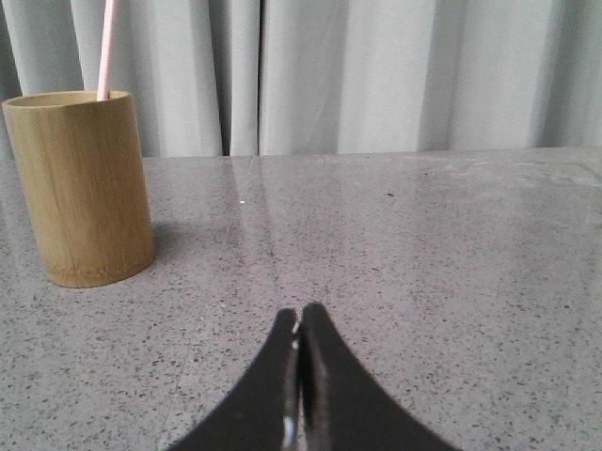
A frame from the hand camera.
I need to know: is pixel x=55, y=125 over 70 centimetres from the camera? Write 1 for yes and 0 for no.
0

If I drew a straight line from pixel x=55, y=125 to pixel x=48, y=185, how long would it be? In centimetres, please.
4.0 centimetres

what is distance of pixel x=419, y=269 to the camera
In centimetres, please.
34.6 centimetres

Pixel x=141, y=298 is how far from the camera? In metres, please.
0.316 metres

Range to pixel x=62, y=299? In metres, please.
0.317 metres

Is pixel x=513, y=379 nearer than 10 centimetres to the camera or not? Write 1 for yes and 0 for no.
0

